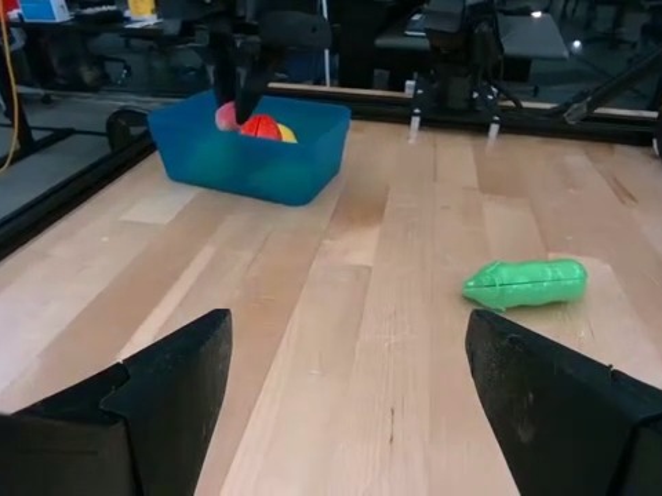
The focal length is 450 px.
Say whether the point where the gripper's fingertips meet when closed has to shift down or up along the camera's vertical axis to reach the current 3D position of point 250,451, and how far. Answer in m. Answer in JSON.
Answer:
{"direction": "down", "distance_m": 0.080}

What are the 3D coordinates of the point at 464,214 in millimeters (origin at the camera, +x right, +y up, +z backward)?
(126, 32, -430)

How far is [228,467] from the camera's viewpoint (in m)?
0.209

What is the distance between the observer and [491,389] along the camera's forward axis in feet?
0.312

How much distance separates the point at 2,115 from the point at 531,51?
3.345 meters

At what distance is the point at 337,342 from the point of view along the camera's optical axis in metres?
0.282

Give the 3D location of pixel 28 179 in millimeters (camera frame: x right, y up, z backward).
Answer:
(-1492, 337, -2120)

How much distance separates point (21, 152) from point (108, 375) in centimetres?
292.0

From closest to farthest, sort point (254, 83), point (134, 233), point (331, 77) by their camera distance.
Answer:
point (134, 233) < point (254, 83) < point (331, 77)

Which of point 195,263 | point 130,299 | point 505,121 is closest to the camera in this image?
point 130,299

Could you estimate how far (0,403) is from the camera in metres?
0.231

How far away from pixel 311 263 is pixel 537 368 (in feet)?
0.910

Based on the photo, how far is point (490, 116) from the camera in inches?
24.19

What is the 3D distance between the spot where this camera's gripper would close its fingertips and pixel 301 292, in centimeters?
21.4

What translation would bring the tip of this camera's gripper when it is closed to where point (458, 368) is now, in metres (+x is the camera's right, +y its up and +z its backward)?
(0.071, -0.052, -0.160)

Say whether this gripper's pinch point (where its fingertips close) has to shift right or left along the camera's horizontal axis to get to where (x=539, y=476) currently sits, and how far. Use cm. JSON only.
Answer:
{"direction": "right", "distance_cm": 3.2}

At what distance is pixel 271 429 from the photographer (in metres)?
0.228

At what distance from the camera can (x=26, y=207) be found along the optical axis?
0.374 m

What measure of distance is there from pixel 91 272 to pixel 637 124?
0.677m

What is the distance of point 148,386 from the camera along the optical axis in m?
0.065

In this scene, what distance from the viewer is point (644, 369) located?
0.902 ft

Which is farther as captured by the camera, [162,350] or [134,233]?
[134,233]

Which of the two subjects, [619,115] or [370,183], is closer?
[370,183]

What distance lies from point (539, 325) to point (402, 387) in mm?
114

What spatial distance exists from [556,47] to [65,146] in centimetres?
256.6

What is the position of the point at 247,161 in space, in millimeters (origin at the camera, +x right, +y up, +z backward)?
(-79, 81, -417)

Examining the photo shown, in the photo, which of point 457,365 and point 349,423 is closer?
point 349,423
